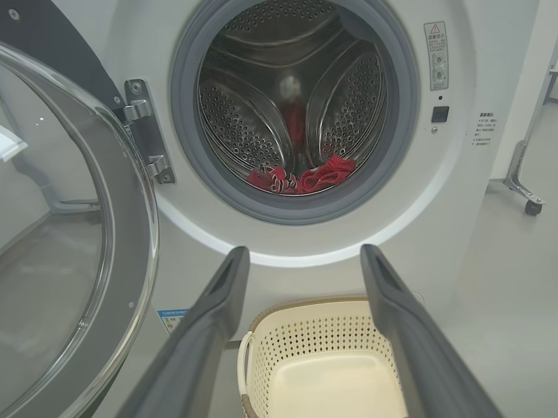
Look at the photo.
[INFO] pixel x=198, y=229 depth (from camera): 454 millimetres
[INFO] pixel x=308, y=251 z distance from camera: 484 millimetres
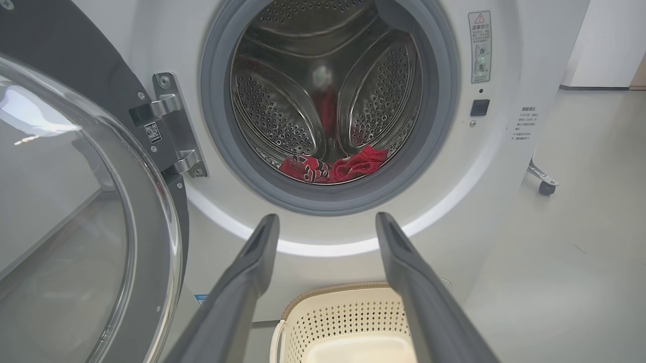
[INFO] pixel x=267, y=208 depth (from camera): 391 millimetres
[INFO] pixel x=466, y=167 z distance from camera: 353 millimetres
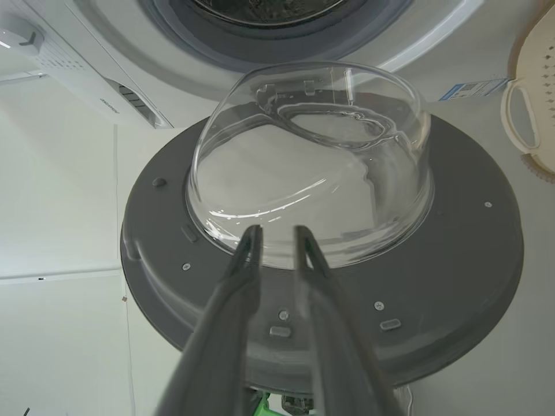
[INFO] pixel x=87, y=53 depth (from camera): 362 millimetres
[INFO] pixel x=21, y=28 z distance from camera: 305 millimetres
